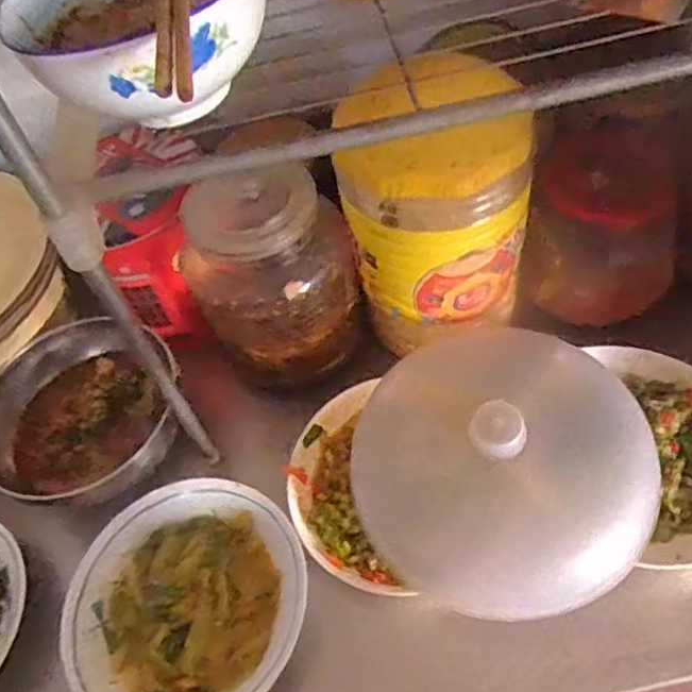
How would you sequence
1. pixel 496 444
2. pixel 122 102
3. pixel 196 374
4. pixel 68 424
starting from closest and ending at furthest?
1. pixel 122 102
2. pixel 496 444
3. pixel 68 424
4. pixel 196 374

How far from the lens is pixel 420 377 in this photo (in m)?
0.517

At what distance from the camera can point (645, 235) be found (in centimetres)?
51.7

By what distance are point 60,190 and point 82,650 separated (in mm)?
339

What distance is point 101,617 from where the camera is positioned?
52.1 cm

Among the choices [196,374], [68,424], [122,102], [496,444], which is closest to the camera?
[122,102]

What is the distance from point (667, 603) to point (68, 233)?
1.570 ft

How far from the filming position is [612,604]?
0.495 meters

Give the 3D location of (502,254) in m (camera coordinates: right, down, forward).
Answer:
(0.122, -0.071, 0.507)

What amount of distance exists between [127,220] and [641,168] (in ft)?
1.411

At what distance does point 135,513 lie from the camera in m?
0.543

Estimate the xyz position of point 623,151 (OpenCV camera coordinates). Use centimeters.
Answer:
(22.8, -16.0, 52.9)

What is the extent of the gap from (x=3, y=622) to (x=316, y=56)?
1.618 feet

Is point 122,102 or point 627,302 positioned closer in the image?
point 122,102

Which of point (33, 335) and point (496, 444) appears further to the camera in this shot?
point (33, 335)

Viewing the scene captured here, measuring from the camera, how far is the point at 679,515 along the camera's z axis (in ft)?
1.594

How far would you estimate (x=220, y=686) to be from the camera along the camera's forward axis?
0.485 meters

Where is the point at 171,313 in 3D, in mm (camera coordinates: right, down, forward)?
(-168, -32, 637)

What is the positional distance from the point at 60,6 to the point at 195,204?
0.164 meters

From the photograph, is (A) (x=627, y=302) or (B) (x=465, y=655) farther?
(A) (x=627, y=302)

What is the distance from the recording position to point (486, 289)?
0.534 metres

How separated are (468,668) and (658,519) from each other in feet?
0.580

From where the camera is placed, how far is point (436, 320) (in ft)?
1.812
